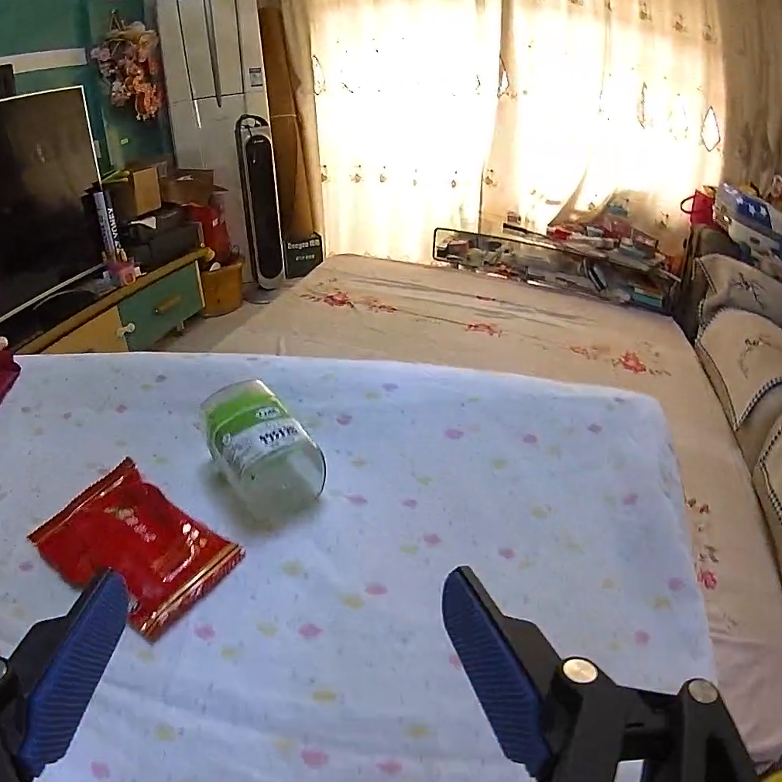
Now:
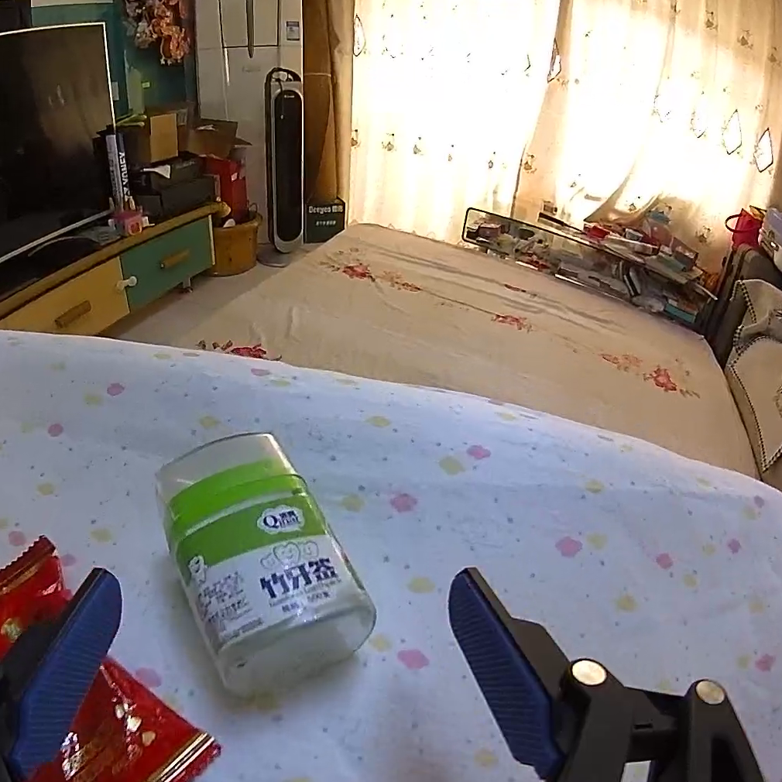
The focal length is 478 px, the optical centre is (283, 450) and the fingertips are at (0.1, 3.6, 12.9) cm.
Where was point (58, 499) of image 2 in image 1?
[130, 447]
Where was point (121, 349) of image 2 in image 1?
[157, 356]
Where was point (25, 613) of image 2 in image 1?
[119, 500]
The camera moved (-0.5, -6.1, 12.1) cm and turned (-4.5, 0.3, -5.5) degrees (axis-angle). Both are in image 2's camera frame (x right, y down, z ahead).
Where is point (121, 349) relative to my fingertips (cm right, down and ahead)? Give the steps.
In image 1: (157, 356)
Lens distortion: small
Corrected for the turn = (157, 356) rotated by (4.5, -0.3, 5.5) degrees = (163, 304)
Parallax in y = 304 − 349 = -45 px
Pixels from centre = 304 − 450 = -146 px
Depth = (focal length × move down − pixels from centre × move ahead) / parallax = (478 × (-6.1) − (-146) × 12.1) / (-45) = (-2915.8 − (-1766.6)) / (-45) = -1149.2 / (-45) = 25.5 cm
Right of the camera ≈ -9.2 cm
Down from the camera ≈ -5.7 cm
Offset = (right, down, depth) − fingertips = (-9.2, -5.7, 25.5) − (0.1, 3.6, 12.9) = (-9.3, -9.3, 12.6) cm
If I closed now, would that point be between the fingertips? no
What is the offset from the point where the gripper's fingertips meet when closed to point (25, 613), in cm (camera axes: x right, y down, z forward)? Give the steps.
In image 1: (119, 500)
Lens distortion: too large to triangulate
Depth ≈ 14.6 cm
Right of the camera ≈ -9.3 cm
Down from the camera ≈ 5.9 cm
Offset = (right, down, depth) − fingertips = (-9.3, 5.9, 14.6) − (0.1, 3.6, 12.9) = (-9.4, 2.3, 1.7) cm
If I closed now, would that point be between the fingertips? no
